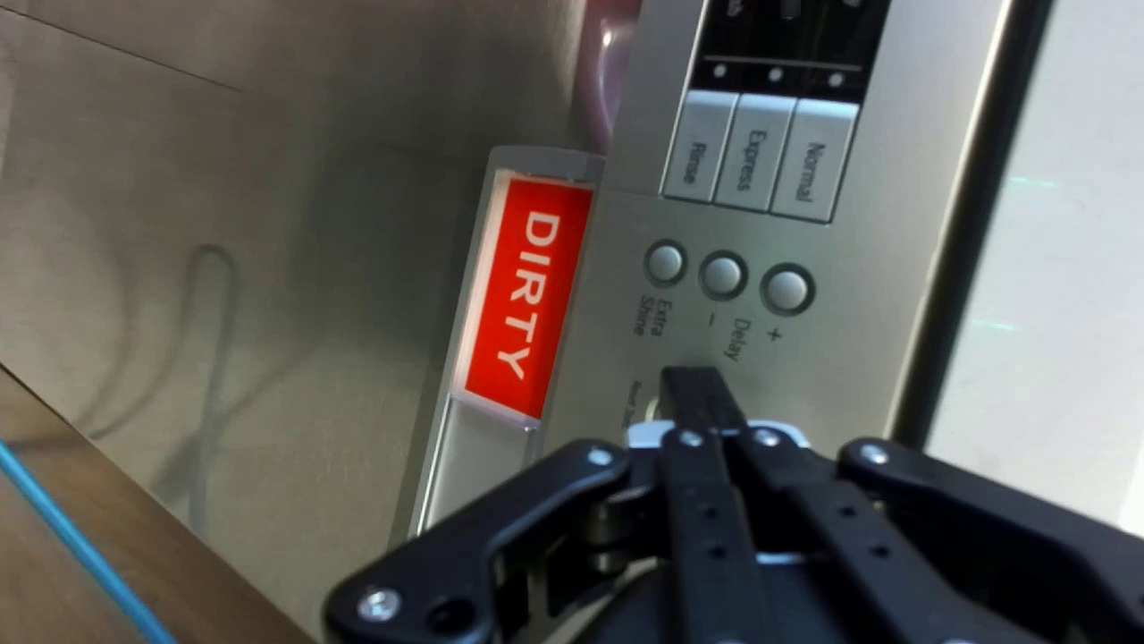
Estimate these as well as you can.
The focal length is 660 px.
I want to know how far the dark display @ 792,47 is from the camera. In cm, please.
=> Around 17.1 cm.
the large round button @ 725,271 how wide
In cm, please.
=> Around 1.2 cm.
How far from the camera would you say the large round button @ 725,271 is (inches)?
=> Around 6.9 in.
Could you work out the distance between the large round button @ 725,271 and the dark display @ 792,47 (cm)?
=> Around 6.0 cm.
